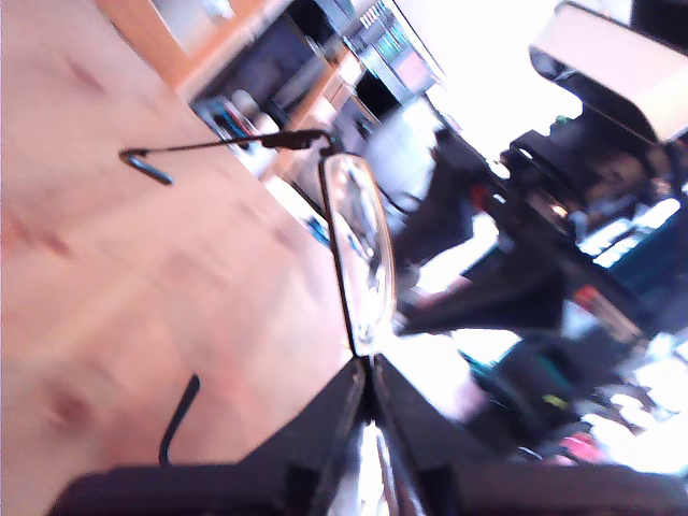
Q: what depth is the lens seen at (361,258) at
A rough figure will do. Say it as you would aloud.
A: thirteen centimetres
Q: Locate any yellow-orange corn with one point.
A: yellow-orange corn not found
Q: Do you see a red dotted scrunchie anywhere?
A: no
